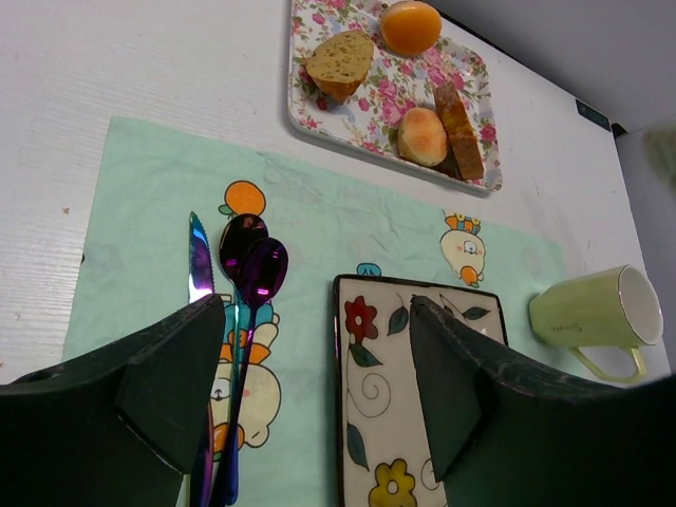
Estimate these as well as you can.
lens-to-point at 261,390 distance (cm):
31.5
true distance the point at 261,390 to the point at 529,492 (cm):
27.1
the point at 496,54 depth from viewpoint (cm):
63.4
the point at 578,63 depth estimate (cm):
68.0
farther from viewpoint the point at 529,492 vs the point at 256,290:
point at 256,290
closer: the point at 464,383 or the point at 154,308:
point at 464,383
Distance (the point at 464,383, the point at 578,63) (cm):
78.6
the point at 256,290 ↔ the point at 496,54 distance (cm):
56.0
